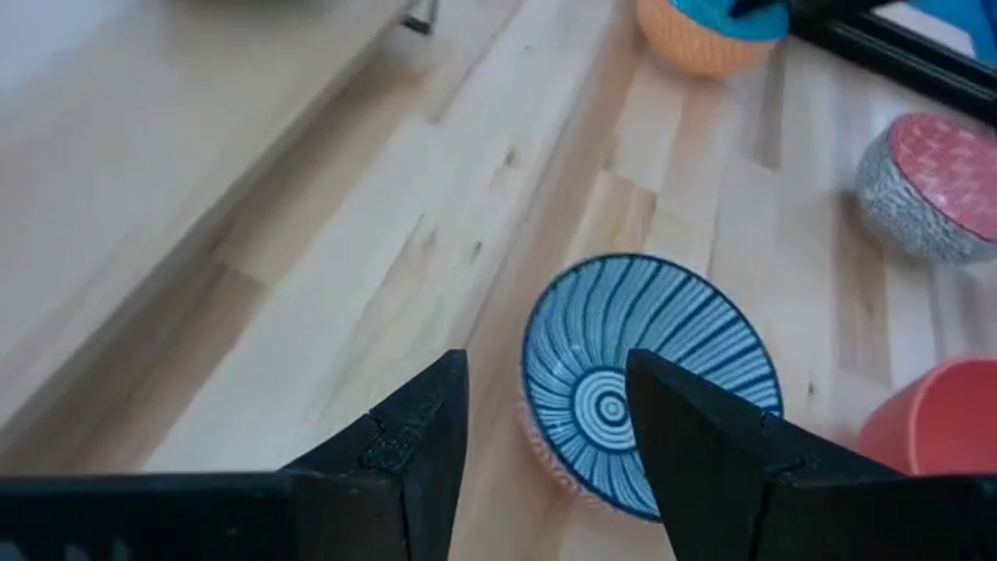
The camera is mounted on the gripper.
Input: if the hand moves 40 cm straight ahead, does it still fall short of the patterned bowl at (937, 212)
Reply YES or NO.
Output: NO.
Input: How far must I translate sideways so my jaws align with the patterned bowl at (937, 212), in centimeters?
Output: 27.5 cm to the right or so.
